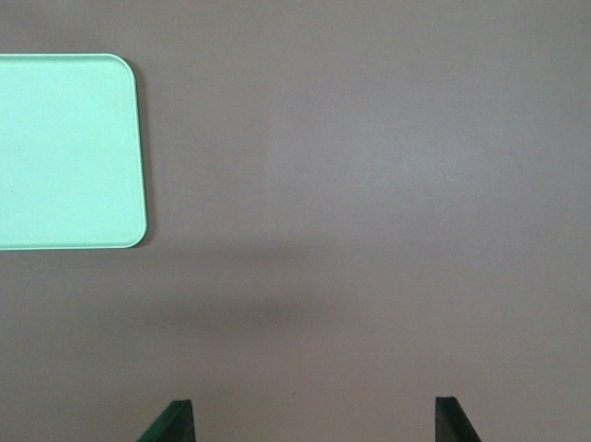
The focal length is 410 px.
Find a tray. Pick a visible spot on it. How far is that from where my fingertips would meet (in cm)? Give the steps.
Where the fingertips would meet: at (315, 404), depth ≈ 16.4 cm
Tray: at (71, 178), depth ≈ 58.2 cm
Forward = object depth - fingertip depth = 58.2 - 16.4 = 41.8 cm
Right of the fingertips ≈ -37.6 cm
Down from the fingertips ≈ -16.9 cm
Total distance = √(forward² + right² + down²) = √(41.8² + (-37.6)² + (-16.9)²) = 58.7 cm
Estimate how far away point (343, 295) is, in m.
0.615
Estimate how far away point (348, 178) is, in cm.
58.9
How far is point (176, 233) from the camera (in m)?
0.598
